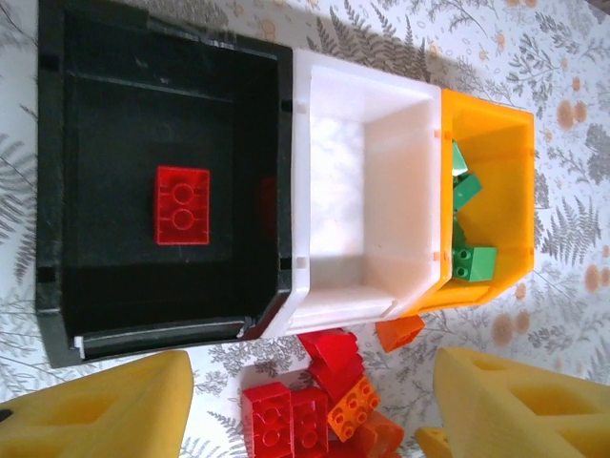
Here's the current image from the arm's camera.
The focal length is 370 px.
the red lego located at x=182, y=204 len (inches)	2
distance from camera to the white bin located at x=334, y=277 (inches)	12
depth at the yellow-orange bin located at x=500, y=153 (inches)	14
